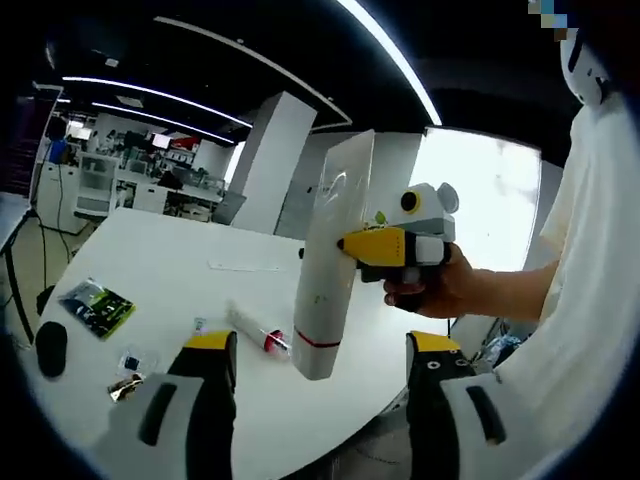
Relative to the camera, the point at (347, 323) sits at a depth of 0.56 m.
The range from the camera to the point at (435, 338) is 0.09 m.
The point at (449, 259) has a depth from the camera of 0.19 m.
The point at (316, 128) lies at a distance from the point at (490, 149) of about 3.23 m.
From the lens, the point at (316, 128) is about 3.88 m away.
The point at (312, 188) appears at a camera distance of 3.80 m.
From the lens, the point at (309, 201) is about 3.79 m away.
